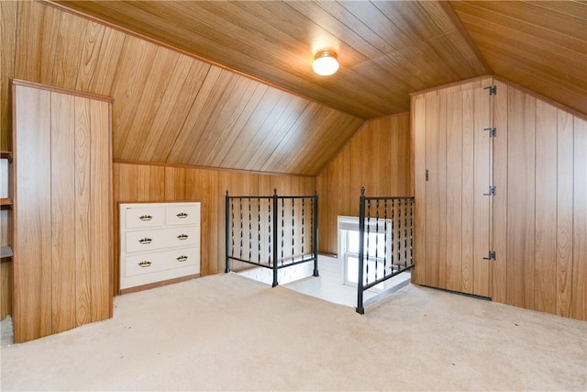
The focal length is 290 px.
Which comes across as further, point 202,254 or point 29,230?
point 202,254

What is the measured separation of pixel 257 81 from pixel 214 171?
1.22 m

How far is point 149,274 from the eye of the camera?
2.85m

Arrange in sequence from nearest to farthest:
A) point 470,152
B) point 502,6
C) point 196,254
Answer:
point 502,6 → point 470,152 → point 196,254

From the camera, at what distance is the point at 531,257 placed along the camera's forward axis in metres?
2.40

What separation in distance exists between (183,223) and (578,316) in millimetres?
3486

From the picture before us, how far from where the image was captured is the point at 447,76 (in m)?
2.63

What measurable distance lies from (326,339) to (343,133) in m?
2.91

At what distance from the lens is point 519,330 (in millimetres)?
2021

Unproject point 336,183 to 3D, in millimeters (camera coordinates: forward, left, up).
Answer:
(4543, -663, 200)

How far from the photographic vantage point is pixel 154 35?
79.4 inches

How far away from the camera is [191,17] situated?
1810mm

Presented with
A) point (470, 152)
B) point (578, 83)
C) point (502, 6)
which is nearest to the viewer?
point (502, 6)

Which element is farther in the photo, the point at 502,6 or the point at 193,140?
the point at 193,140

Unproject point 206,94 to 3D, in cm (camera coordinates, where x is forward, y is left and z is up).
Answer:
(263, 78, 92)

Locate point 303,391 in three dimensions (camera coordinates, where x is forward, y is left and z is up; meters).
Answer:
(1.41, -0.05, -0.94)

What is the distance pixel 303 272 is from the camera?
461 cm

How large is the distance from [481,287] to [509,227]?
588 millimetres

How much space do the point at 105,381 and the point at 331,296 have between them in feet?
11.4

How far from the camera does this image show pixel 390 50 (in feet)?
7.25

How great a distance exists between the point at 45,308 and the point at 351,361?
6.52 feet

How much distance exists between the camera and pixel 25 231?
1.85m

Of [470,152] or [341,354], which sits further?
[470,152]
